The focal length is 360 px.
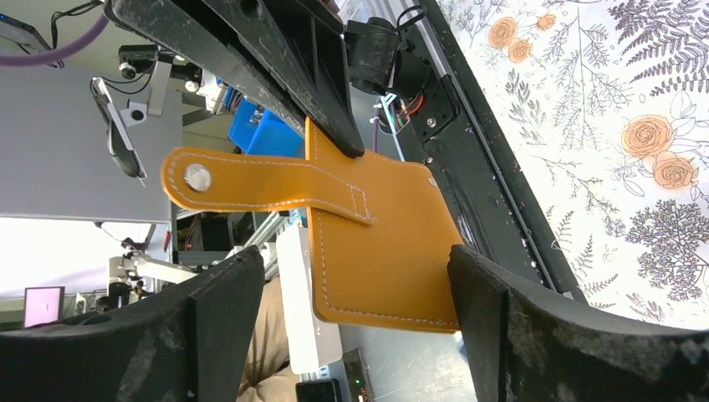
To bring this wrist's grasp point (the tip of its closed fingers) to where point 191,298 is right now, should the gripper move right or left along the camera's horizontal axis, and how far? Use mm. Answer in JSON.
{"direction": "left", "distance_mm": 40}

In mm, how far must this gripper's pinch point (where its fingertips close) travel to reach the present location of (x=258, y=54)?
98

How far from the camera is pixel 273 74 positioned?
0.546 ft

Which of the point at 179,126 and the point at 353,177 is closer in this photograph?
the point at 353,177

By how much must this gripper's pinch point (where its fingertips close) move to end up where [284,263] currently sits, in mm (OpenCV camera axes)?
(-148, 100, 584)

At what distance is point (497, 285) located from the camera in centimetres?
9.9

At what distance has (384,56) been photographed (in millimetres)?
462

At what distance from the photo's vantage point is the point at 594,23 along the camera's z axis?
370 mm

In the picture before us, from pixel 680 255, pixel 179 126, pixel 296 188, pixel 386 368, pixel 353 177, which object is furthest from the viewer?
pixel 179 126

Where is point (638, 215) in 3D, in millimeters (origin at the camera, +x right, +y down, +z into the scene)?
(258, 10, 329)

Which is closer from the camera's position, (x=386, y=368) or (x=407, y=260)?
(x=407, y=260)

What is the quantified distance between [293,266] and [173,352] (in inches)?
25.33

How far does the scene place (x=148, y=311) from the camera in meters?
0.08

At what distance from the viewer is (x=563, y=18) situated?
1.300 ft

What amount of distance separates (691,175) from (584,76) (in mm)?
139

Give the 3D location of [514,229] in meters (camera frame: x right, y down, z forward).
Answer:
(0.183, 0.028, 0.422)

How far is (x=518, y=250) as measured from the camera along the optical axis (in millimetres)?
415

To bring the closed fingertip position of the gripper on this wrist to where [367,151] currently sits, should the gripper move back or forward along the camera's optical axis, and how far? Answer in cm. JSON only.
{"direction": "forward", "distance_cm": 3.8}

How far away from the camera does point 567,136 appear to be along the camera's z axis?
38.4 centimetres

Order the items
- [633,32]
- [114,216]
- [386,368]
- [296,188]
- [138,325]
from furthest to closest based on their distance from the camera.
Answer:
[114,216] → [386,368] → [633,32] → [296,188] → [138,325]

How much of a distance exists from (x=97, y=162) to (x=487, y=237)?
2294mm

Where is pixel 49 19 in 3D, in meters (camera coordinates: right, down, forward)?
(-0.573, -0.344, 0.666)

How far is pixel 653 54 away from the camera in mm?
329

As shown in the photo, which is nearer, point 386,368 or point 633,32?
point 633,32

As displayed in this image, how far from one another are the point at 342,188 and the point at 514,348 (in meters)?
0.09

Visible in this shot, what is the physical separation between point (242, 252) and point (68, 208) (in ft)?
7.60
